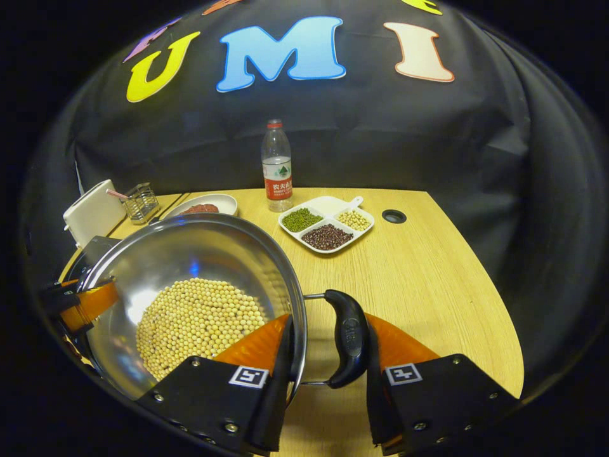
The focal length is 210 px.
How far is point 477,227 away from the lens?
19.72 inches

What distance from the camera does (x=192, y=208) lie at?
440 mm

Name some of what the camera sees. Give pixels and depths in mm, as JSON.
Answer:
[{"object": "pot", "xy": [188, 254], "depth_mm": 231}, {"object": "wooden table", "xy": [422, 285], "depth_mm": 255}]

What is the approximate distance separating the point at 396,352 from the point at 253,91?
61.1 centimetres

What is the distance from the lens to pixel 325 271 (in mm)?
304

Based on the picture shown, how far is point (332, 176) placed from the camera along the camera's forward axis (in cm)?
53.5

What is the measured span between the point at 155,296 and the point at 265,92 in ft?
1.788

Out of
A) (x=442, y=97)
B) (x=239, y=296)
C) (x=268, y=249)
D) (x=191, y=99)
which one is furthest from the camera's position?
(x=191, y=99)

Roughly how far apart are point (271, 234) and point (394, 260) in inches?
9.22

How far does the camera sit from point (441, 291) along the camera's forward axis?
238 mm

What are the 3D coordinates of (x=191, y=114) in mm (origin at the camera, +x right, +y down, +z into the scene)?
(-344, -382, 444)

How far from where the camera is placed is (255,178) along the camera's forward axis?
56.8 cm

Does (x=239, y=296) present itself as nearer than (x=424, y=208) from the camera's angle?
Yes

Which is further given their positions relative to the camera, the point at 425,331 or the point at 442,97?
the point at 442,97

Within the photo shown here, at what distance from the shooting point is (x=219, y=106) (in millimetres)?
433

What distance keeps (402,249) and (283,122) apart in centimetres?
44.1

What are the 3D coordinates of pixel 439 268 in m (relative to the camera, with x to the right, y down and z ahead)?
(0.223, 0.074, 0.277)

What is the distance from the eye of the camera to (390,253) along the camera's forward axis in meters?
0.321
